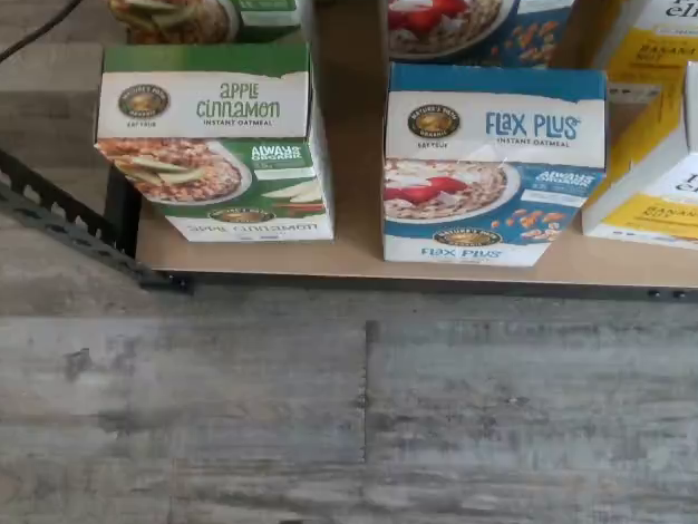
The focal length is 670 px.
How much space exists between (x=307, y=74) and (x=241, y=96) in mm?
40

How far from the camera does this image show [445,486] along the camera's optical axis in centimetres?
60.5

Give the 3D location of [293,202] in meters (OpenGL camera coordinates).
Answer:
(-0.039, 0.042, -0.475)

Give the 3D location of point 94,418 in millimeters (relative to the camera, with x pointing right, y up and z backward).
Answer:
(-241, -148, -641)

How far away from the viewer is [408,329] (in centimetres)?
63.8

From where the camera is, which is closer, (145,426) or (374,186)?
(374,186)

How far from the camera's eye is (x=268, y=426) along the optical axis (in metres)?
0.627

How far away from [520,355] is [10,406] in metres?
0.486

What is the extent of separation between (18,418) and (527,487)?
480 millimetres

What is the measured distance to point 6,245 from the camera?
685 mm

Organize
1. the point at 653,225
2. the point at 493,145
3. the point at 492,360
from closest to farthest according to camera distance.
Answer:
the point at 493,145 < the point at 653,225 < the point at 492,360

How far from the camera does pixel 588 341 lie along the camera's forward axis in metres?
0.624

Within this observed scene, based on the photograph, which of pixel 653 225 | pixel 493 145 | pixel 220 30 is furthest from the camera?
pixel 653 225

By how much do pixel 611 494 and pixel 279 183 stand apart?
409mm

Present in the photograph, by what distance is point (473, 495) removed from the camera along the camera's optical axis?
60.2cm

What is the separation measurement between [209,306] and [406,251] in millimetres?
227

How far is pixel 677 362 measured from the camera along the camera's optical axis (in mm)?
615

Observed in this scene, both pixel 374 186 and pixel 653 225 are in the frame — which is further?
pixel 374 186

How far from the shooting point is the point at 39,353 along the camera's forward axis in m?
0.658

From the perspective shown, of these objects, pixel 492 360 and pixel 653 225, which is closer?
pixel 653 225

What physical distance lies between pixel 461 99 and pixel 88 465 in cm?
48.5

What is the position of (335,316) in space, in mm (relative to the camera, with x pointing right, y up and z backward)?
(-13, -52, -645)

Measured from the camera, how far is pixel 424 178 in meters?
0.398
